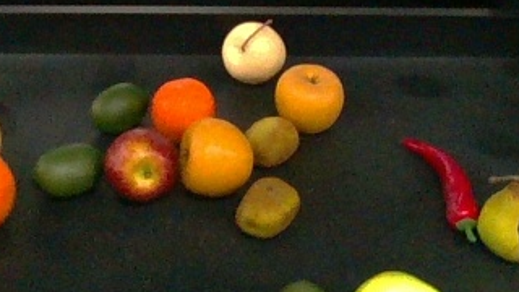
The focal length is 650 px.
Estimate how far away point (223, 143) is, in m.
0.71
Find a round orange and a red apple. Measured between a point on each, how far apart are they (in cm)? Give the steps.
Round orange: pixel (214, 148), depth ≈ 70.3 cm
Red apple: pixel (140, 164), depth ≈ 69.5 cm
Difference across the image ≈ 8.2 cm
Depth difference = 70.3 − 69.5 = 0.8 cm
Straight-line distance = √(difference across the image² + depth difference²) = √(8.2² + 0.8²) = 8.2 cm
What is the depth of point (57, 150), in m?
0.74
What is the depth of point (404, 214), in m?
0.70
